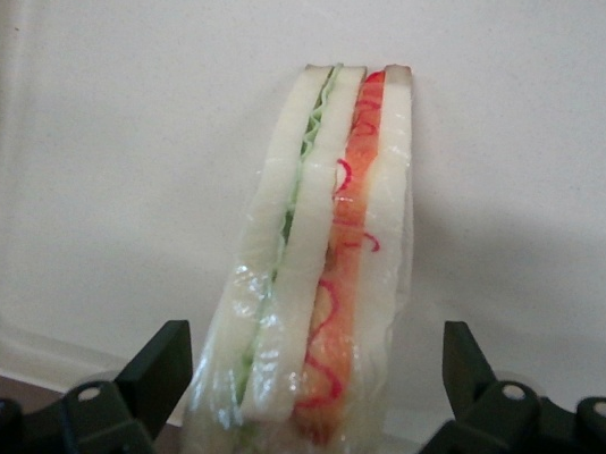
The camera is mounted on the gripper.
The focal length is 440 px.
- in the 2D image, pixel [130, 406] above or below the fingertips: below
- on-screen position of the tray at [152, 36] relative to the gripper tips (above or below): above
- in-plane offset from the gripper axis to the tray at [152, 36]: 3.0 inches left, 4.4 inches up
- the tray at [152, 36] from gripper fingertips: 5.7 inches
